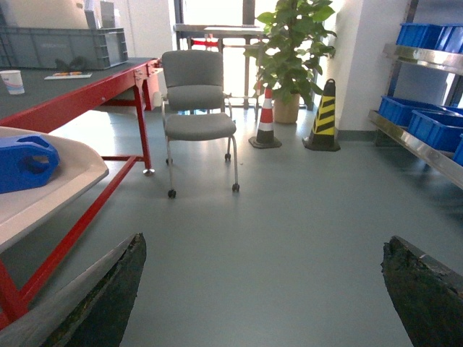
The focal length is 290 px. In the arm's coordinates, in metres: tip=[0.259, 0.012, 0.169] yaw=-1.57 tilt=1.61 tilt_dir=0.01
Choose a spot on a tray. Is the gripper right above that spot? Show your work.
Tray: pixel (51, 191)
Going straight down, the gripper lands: below the image
Gap right in the image ≈ -0.201 m
Gap up in the image ≈ 0.172 m
Image right, in the arm's axes = (cos(yaw), sin(yaw)) = (cos(-1.57), sin(-1.57)) = (0.001, -1.000)
Image up, in the arm's axes = (-sin(yaw), cos(yaw)) = (1.000, 0.001)
Move = gap right × image right + gap up × image up = -0.201 × (0.001, -1.000) + 0.172 × (1.000, 0.001) = (0.172, 0.201) m
New position = tip + move = (0.259, 0.012) + (0.172, 0.201) = (0.431, 0.213) m
Distance to move = √(0.172² + 0.201²) = 0.265 m
Lined up (within 0.02 m)? 0.265 ≥ 0.02, so no
